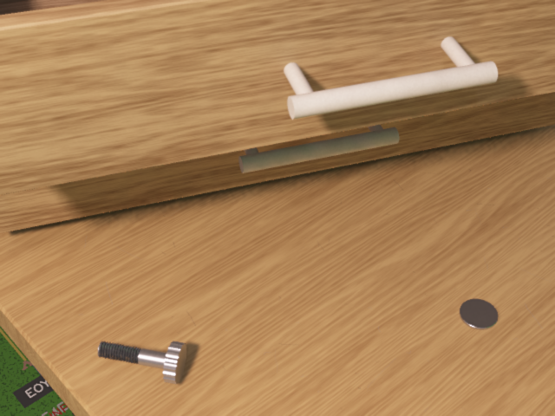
the spot at (41,348)/the spot at (259,4) closer to camera:
The spot at (259,4)
the bolt at (149,358)/the spot at (75,96) closer to camera:
The spot at (75,96)
the coin at (478,314)/the spot at (261,81) closer to camera:
The spot at (261,81)
the spot at (40,68)/the spot at (469,120) closer to camera:
The spot at (40,68)
depth reading for the spot at (408,242):
59.3 cm
